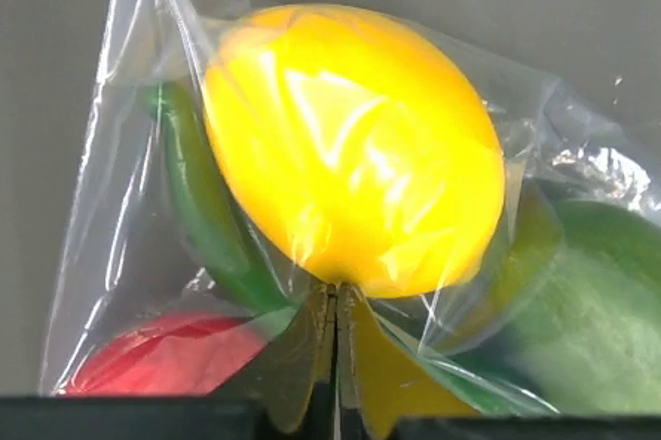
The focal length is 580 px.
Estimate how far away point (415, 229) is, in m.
0.136
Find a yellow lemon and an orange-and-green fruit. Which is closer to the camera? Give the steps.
Yellow lemon: at (354, 149), depth ≈ 13.2 cm
Orange-and-green fruit: at (639, 326), depth ≈ 16.9 cm
Compare the depths: 13.2 < 16.9
Closer to the camera: yellow lemon
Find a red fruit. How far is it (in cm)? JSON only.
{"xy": [164, 354], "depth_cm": 14.8}
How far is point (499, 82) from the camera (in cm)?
18.5
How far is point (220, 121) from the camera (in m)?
0.142
